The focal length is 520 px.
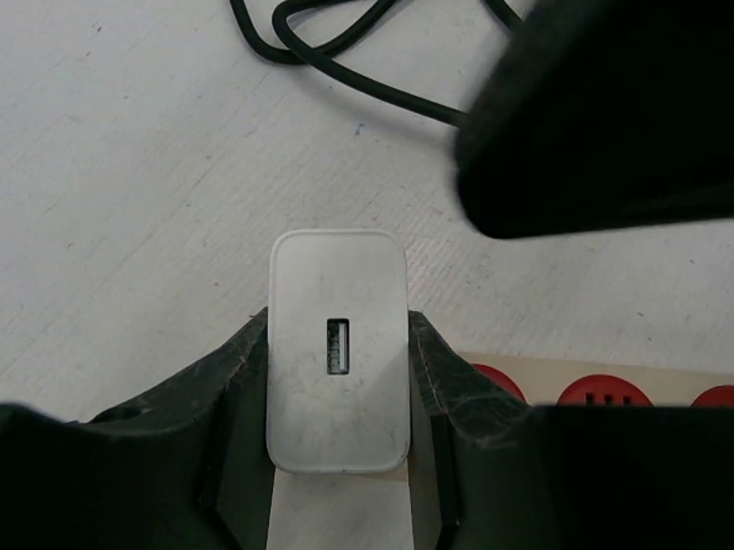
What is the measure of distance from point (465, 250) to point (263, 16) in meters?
0.159

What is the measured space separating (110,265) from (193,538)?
183 mm

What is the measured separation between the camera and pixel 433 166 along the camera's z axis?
237 millimetres

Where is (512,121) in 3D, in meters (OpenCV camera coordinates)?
(0.015, -0.015, 0.051)

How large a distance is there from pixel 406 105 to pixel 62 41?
0.182 m

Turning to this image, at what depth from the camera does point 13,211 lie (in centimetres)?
23.3

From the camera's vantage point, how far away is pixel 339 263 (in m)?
0.120

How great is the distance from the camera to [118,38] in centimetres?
25.8

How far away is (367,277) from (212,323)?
0.120 meters

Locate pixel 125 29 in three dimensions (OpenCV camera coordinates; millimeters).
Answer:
(-124, -126, 259)

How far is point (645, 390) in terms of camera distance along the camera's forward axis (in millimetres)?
179

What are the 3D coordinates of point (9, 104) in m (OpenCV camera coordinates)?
(-0.176, -0.084, 0.248)

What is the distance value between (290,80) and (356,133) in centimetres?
4.4

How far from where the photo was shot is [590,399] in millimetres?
180

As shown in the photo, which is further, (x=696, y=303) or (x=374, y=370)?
(x=696, y=303)

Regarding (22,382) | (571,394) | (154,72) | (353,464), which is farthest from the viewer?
(154,72)

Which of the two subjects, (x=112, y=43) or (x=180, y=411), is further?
(x=112, y=43)

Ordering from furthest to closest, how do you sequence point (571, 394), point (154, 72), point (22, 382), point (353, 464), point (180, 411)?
1. point (154, 72)
2. point (22, 382)
3. point (571, 394)
4. point (353, 464)
5. point (180, 411)

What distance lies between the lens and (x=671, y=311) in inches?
8.55

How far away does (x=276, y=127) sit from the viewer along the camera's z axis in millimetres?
243

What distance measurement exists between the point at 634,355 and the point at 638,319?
15 mm

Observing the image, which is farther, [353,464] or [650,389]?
[650,389]

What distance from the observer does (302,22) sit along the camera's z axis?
25.9cm
